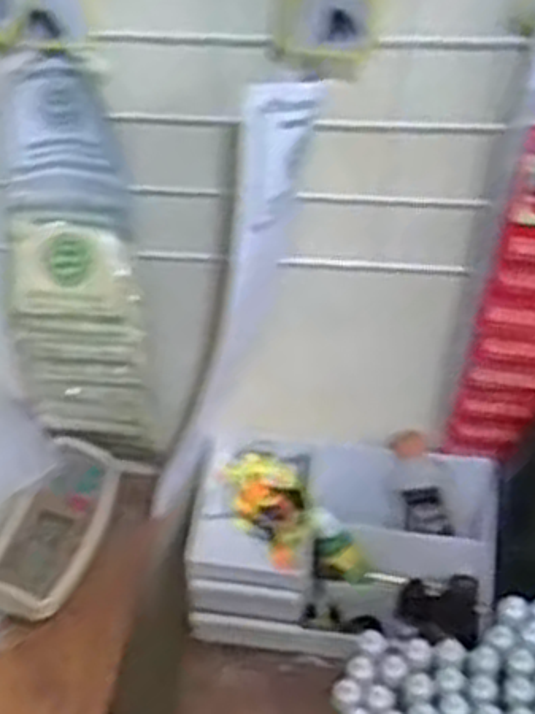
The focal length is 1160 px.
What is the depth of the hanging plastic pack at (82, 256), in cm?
84.3
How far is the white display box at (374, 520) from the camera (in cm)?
92.0
